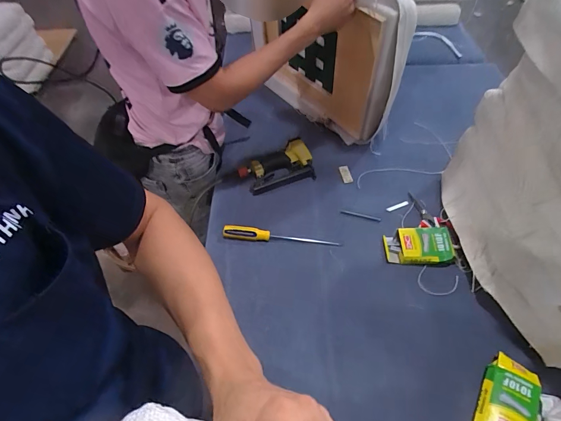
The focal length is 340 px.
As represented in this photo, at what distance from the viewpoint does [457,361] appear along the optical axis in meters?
0.68

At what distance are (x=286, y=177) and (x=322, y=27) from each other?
1.227ft

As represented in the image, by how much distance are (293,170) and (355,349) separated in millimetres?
489

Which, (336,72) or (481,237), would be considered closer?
(481,237)

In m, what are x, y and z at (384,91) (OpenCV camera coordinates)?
(0.259, -0.294, 0.849)

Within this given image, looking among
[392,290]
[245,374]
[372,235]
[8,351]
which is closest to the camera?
[8,351]

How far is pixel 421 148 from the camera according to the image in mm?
1008

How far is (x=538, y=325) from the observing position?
62.0 centimetres

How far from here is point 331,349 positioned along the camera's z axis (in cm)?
75.6

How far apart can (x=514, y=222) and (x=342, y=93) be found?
540mm

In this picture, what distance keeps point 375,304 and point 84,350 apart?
595mm

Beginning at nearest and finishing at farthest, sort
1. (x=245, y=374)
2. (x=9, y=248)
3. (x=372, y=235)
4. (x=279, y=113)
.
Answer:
(x=9, y=248), (x=245, y=374), (x=372, y=235), (x=279, y=113)

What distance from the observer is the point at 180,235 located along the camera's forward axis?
415mm

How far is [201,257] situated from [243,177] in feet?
1.85

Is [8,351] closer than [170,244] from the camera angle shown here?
Yes

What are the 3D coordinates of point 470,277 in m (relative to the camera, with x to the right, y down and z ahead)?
(0.422, 0.148, 0.760)

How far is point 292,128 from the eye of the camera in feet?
3.66

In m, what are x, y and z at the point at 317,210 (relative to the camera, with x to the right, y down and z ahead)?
(0.094, 0.001, 0.884)

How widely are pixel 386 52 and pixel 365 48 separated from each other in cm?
4.6

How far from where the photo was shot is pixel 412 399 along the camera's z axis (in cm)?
69.4

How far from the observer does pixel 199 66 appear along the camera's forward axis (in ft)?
2.03

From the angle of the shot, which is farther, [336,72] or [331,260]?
[336,72]

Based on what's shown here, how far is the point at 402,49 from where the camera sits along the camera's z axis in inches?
27.59
